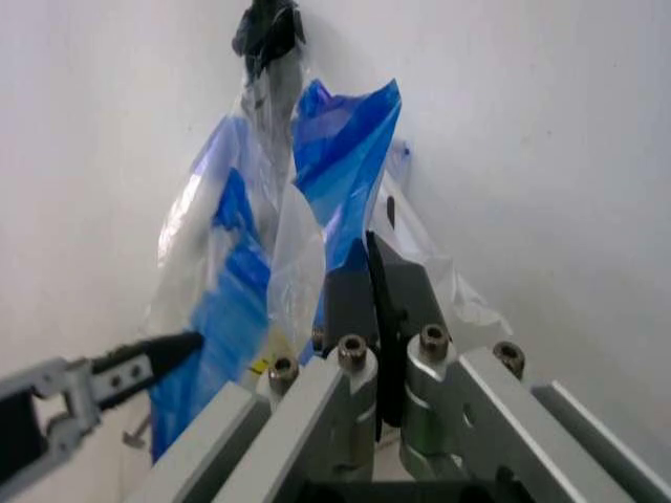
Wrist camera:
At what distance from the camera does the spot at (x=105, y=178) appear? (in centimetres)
46.8
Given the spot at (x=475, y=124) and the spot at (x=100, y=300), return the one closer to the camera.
spot at (x=475, y=124)
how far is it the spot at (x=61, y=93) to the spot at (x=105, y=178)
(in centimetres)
9.7
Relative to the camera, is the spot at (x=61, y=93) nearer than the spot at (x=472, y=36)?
no
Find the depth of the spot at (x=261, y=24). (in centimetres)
31.5
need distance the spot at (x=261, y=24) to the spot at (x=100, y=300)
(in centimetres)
42.2
